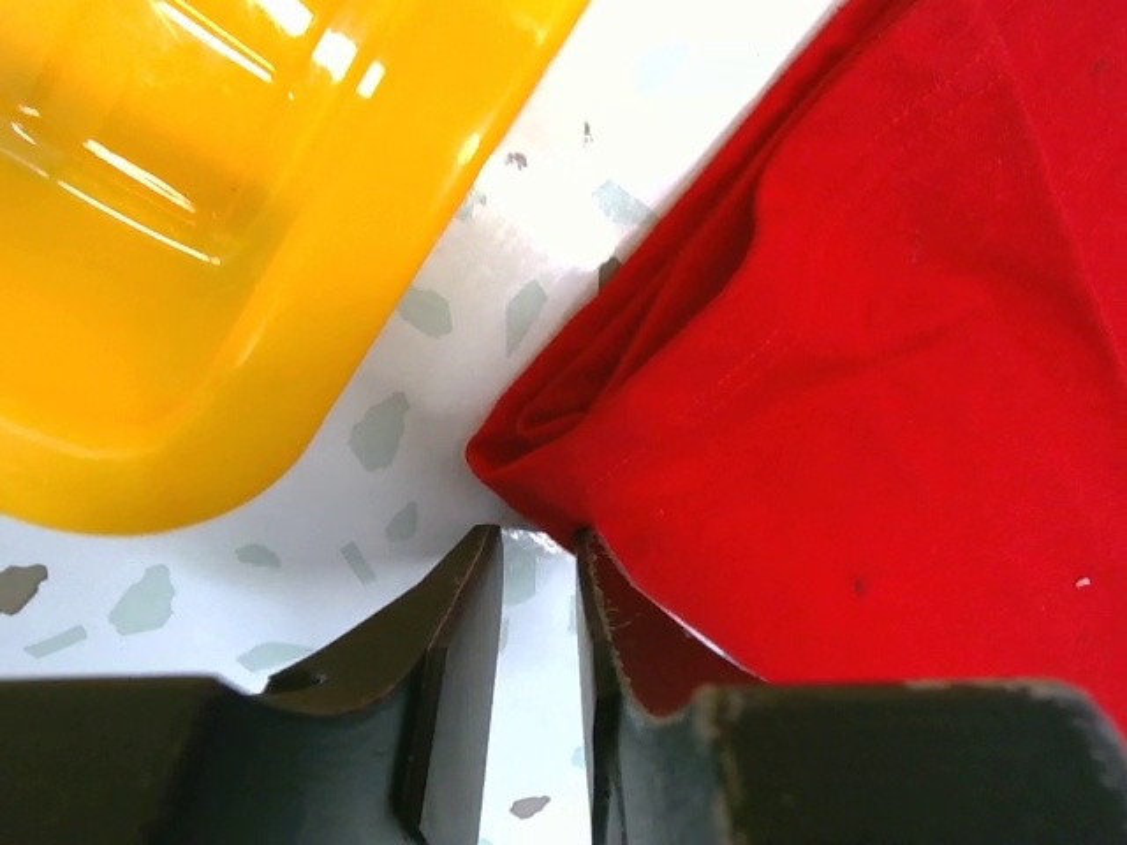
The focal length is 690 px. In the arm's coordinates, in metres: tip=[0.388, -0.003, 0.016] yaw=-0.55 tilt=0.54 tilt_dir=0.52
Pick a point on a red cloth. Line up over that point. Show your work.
Red cloth: at (832, 414)
Going straight down, the gripper lands at: (531, 530)
Error right in the picture ≈ 0.072 m
Error up in the picture ≈ 0.022 m
Picture right, in the arm's axes = (cos(yaw), sin(yaw)) = (cos(-0.55), sin(-0.55)) = (0.853, -0.523)
Picture up, in the arm's axes = (-sin(yaw), cos(yaw)) = (0.523, 0.853)
Move = error right · picture right + error up · picture up = 0.072 · (0.853, -0.523) + 0.022 · (0.523, 0.853) = (0.073, -0.019) m
Target = tip + move = (0.388, -0.003) + (0.073, -0.019) = (0.461, -0.022) m
Distance to move = √(0.073² + (-0.019)²) = 0.075 m
Lined up before moving (within 0.02 m)? 0.075 ≥ 0.02, so no
